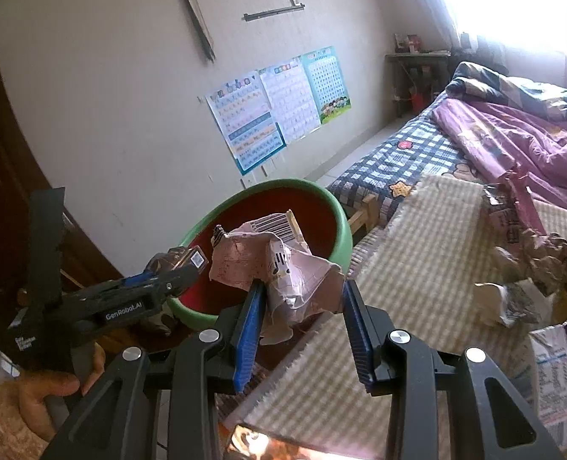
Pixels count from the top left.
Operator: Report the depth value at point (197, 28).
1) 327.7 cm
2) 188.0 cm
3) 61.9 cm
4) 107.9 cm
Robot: 4) 107.9 cm
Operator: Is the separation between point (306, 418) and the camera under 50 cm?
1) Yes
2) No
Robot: 1) Yes
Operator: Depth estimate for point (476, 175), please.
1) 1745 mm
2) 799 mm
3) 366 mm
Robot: 2) 799 mm
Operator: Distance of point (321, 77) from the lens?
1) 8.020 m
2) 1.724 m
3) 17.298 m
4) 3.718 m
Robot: 2) 1.724 m
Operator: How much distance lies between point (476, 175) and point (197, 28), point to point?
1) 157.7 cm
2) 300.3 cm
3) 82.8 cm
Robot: 1) 157.7 cm
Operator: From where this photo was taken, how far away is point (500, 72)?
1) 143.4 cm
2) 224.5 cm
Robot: 1) 143.4 cm
